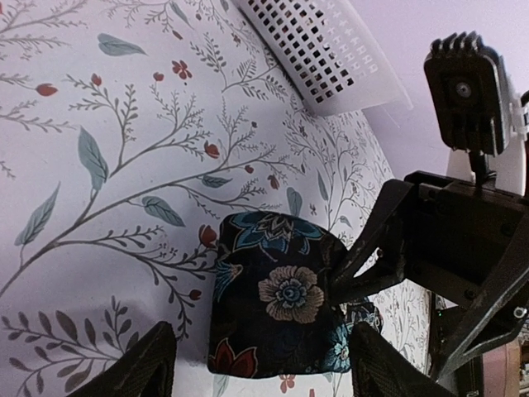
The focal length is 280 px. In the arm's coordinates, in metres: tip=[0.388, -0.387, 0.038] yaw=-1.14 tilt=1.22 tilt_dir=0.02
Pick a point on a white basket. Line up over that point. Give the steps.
White basket: at (340, 70)
Where the gripper would land: (263, 337)
Error right in the image ≈ 0.077 m
Error up in the image ≈ 0.232 m
Image right, in the arm's axes = (cos(yaw), sin(yaw)) = (cos(-1.14), sin(-1.14)) = (0.418, -0.909)
Image up, in the arm's axes = (-sin(yaw), cos(yaw)) = (0.909, 0.418)
Move = error right × image right + error up × image up = 0.077 × (0.418, -0.909) + 0.232 × (0.909, 0.418) = (0.243, 0.027) m
Goal = tip + move = (0.388, -0.387) + (0.243, 0.027) = (0.631, -0.360) m
Length of the move = √(0.243² + 0.027²) = 0.244 m
Lined up before the move (within 0.02 m)? 0.244 ≥ 0.02, so no
